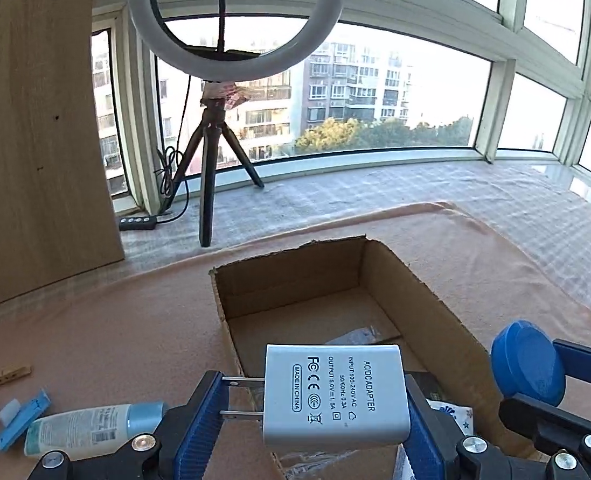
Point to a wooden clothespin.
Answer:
(9, 375)

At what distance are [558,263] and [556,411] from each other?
0.492 m

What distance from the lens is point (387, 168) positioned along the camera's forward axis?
70.7cm

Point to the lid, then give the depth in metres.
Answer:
[529, 369], 0.112 metres

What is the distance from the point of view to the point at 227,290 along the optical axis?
0.297 m

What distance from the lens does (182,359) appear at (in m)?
0.276

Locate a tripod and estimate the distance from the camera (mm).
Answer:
[211, 160], 426 mm

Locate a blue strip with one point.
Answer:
(24, 417)

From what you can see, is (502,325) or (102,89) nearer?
(502,325)

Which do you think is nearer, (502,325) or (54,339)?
(54,339)

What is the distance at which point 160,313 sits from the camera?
32.2cm

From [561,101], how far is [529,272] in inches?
47.21

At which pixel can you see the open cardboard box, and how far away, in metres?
(421, 294), 0.276 metres

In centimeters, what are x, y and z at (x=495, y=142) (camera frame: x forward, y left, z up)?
(83.5, -58.5, 31.4)

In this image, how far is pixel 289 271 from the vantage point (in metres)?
0.316

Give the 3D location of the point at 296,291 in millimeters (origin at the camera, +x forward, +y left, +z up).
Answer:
(329, -1, -51)

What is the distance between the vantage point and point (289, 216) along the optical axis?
50.3cm

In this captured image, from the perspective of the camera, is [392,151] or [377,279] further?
[392,151]

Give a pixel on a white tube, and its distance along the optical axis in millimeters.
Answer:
[91,429], 182 millimeters

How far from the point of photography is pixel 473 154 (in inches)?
33.63

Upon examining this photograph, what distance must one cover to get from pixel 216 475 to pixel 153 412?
0.065 metres

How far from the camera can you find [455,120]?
2.640 feet

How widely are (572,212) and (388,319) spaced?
73.3 cm
